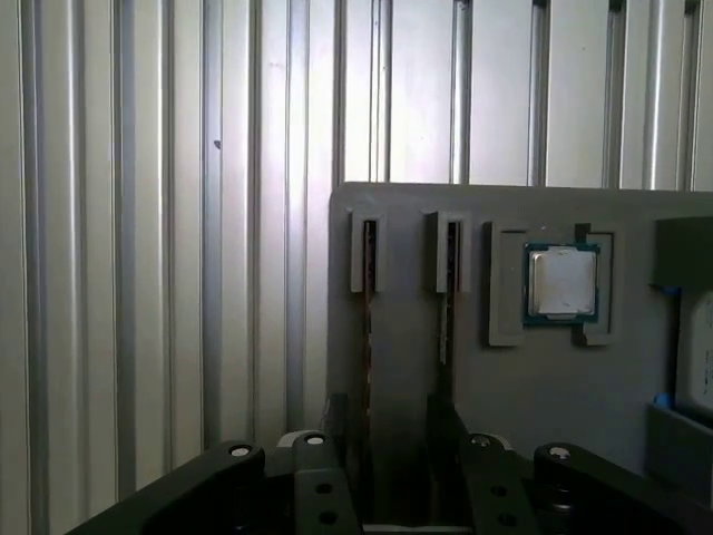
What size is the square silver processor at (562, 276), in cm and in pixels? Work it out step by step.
True size ≈ 3.3 cm
Edge pixels: (561, 318), (563, 247)
Size in the image = √((563 - 561)² + (318 - 247)²) = 71 px
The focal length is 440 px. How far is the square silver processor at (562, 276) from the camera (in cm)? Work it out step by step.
Distance = focal length × true size / size in the image = 440 × 3.3 / 71 = 20.5 cm
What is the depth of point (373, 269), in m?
0.189
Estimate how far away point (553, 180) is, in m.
0.217
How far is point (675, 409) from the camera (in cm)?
21.3
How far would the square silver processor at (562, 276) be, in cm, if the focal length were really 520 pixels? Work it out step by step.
Distance = focal length × true size / size in the image = 520 × 3.3 / 71 = 24.2 cm
